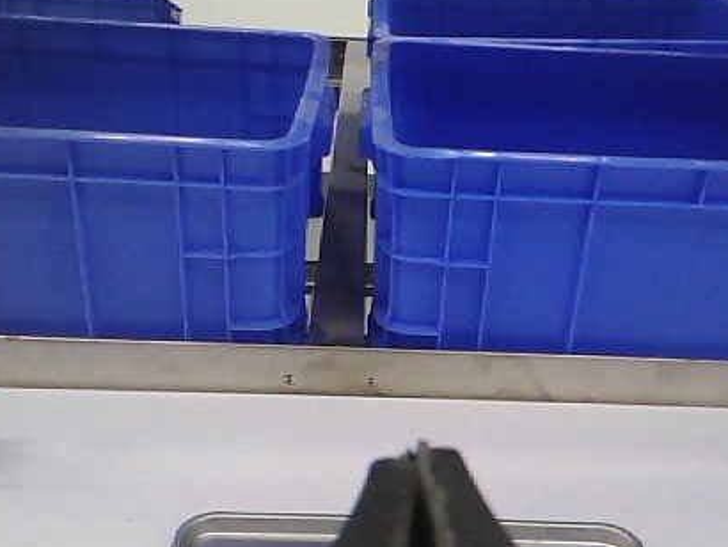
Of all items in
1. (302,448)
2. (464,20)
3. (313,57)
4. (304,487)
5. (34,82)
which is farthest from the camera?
(464,20)

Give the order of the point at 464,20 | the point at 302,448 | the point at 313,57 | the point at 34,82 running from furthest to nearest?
the point at 464,20 → the point at 34,82 → the point at 313,57 → the point at 302,448

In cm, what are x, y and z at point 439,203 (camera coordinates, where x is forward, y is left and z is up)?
(56.5, -4.9, 4.5)

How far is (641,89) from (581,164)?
0.331 meters

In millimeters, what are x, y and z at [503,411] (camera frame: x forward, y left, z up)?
(599, -96, -95)

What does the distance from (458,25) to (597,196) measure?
2.005ft

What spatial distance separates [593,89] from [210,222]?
1.439ft

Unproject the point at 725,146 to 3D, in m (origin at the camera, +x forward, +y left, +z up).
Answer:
(0.853, -0.356, 0.125)

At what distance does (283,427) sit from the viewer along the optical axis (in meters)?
0.569

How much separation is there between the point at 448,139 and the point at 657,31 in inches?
16.93

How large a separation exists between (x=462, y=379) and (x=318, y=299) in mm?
127

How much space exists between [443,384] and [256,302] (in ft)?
0.467

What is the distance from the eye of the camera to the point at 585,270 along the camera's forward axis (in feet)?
1.921

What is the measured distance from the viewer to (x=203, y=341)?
613 millimetres

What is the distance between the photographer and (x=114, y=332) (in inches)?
24.17

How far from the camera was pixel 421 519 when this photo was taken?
0.094m

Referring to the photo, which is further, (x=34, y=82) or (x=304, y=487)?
(x=34, y=82)

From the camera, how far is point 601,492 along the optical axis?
508 millimetres

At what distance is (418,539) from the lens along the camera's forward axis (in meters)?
0.091

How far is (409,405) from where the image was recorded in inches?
23.65

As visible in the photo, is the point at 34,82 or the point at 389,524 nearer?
the point at 389,524

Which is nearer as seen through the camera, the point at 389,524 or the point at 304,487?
the point at 389,524

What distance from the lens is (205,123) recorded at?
85.4 centimetres
